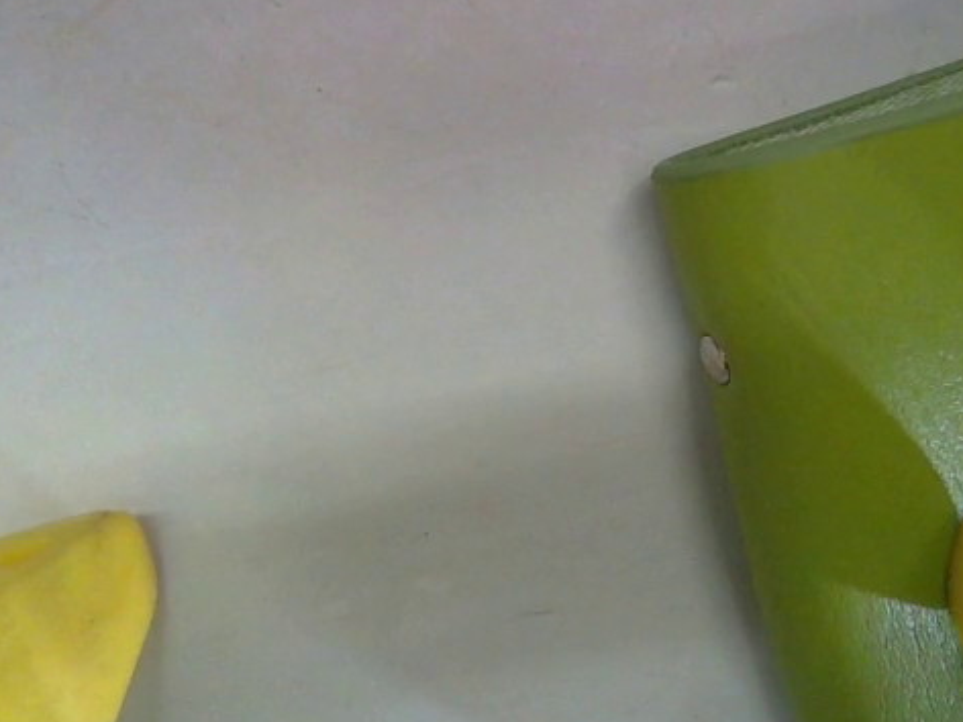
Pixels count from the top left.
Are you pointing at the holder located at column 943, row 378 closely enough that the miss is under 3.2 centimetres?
No
